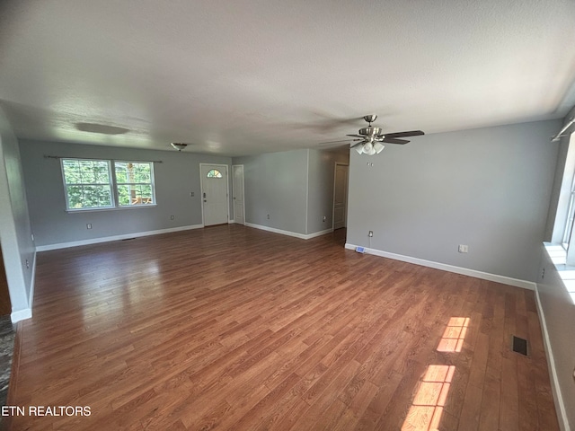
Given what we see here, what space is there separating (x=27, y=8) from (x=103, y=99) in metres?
1.34

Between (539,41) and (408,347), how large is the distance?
2.43 meters

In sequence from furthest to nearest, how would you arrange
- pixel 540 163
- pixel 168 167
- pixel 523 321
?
pixel 168 167 > pixel 540 163 > pixel 523 321

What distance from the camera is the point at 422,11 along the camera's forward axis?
3.60 feet

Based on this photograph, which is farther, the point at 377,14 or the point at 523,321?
the point at 523,321

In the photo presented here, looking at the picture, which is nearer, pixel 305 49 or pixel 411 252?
pixel 305 49

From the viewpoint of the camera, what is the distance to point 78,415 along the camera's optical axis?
1492 mm

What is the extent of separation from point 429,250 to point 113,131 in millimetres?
5820

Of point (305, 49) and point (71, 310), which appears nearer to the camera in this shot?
point (305, 49)

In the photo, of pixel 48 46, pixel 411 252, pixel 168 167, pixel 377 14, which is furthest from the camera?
pixel 168 167

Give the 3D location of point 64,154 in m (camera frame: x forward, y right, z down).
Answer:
(5.05, -4.98, -1.35)

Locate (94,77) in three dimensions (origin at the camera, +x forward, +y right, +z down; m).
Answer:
(1.80, -1.53, -1.10)

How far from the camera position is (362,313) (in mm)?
2668

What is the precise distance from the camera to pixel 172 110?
104 inches

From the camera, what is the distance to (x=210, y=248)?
5246 mm

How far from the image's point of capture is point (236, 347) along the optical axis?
213 centimetres

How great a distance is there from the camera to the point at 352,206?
4.98 meters

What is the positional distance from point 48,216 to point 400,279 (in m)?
7.25

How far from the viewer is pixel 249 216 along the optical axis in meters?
7.62

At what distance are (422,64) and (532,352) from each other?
8.87 feet

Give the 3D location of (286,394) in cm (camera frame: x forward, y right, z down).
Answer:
(165, -1, 131)

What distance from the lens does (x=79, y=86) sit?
1.98 meters

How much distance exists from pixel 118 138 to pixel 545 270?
22.8ft
